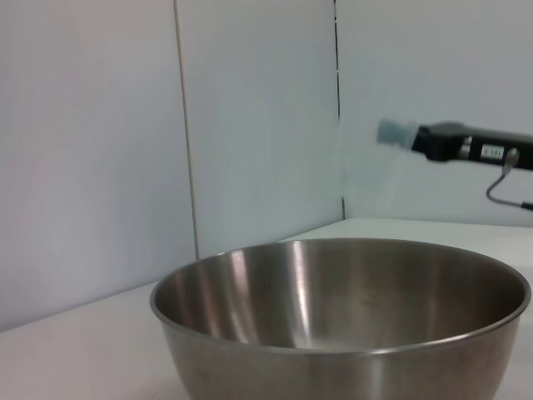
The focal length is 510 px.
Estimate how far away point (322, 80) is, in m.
0.90
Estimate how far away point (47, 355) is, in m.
0.45
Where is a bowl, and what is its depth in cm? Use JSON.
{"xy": [328, 318], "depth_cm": 40.7}
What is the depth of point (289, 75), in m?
0.83
